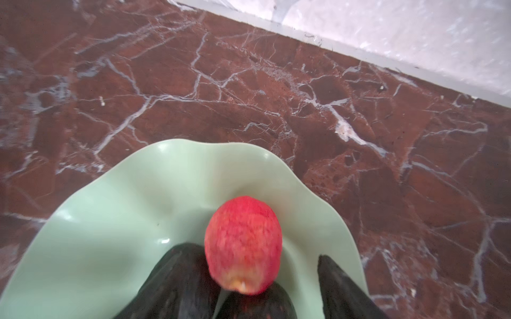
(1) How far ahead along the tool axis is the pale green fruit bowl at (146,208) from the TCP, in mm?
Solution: 53 millimeters.
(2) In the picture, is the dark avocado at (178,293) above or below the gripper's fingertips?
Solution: Below.
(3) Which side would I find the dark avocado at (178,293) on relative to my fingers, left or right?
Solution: Left.
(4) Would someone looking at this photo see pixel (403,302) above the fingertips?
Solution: No.
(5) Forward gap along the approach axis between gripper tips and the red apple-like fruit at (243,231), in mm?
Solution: 22 millimeters.
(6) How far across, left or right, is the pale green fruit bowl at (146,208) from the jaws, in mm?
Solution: 81 millimeters to the left.
